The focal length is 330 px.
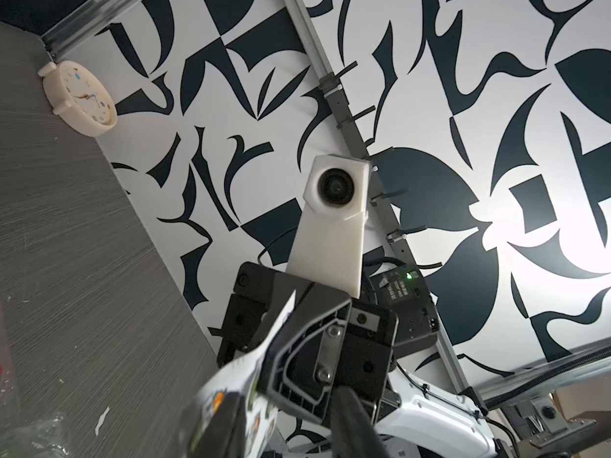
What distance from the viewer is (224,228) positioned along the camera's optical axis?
71.1 centimetres

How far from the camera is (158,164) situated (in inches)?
27.01

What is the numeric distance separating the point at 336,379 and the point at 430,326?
0.109 metres

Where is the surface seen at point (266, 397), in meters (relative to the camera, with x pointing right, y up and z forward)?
(-0.015, -0.060, 0.125)

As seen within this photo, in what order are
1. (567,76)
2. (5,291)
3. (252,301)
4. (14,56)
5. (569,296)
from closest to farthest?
(252,301) → (5,291) → (14,56) → (567,76) → (569,296)

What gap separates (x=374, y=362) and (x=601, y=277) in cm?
72.1

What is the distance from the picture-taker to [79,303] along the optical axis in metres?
0.436

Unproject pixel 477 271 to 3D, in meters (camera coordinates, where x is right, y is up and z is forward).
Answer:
(0.345, -0.080, 0.689)

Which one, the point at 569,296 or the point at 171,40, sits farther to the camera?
the point at 569,296

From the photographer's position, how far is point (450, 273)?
0.693 m

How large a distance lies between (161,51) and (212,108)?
0.145 metres

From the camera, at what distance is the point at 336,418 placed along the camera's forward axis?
0.084m

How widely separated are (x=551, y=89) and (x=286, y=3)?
1.614 ft

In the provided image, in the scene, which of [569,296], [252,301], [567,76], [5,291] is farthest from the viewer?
[569,296]

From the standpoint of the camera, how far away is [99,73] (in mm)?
648

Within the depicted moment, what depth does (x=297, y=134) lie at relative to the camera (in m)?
0.658

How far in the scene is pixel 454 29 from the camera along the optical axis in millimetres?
593

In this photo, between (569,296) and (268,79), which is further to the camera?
(569,296)

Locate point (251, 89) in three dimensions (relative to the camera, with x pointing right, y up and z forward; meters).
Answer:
(-0.109, 0.260, 0.642)

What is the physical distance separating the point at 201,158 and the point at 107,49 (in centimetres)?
27.7

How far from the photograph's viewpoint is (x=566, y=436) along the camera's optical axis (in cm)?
63.0

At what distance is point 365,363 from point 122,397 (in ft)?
1.356

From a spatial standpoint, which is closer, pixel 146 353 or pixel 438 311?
pixel 146 353
